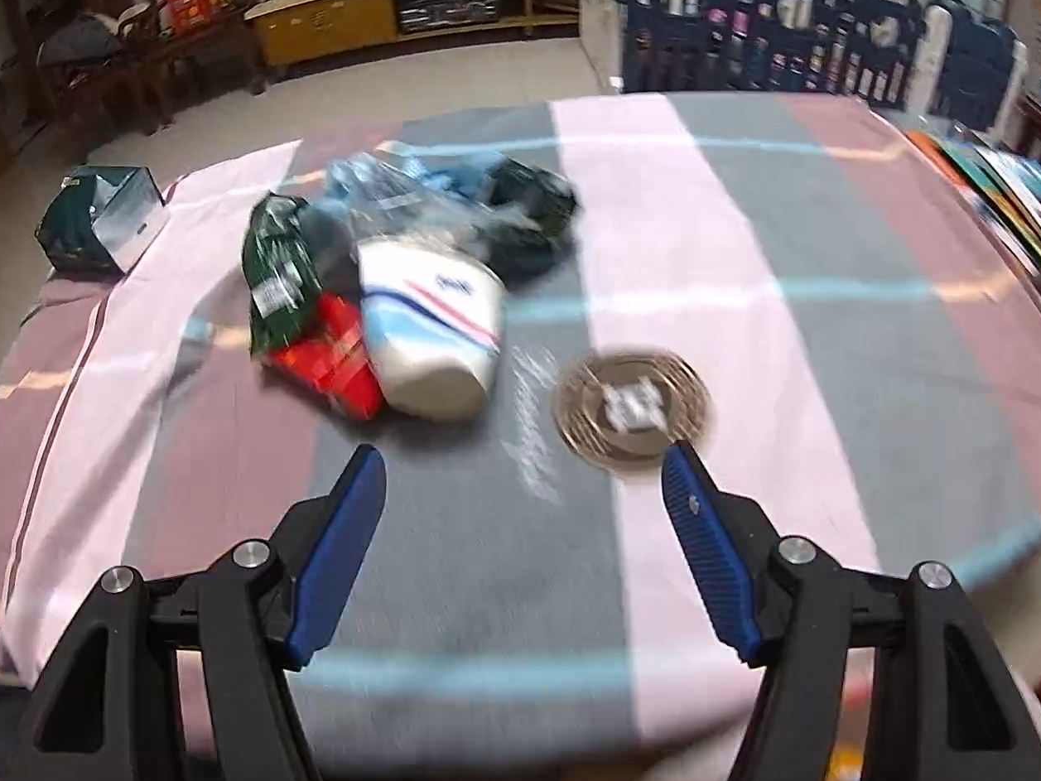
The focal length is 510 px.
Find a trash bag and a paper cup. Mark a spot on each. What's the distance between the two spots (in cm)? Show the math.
Trash bag: pixel (284, 290), depth: about 27.7 cm
Paper cup: pixel (431, 305), depth: about 25.5 cm
Offset across the image: about 9.6 cm
Depth offset = 27.7 - 25.5 = 2.2 cm
Total distance = sqrt(offset across the image^2 + depth offset^2) = sqrt(9.6^2 + 2.2^2) = 9.8 cm
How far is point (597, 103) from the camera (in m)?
0.511
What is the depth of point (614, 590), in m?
0.199
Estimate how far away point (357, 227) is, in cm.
28.1
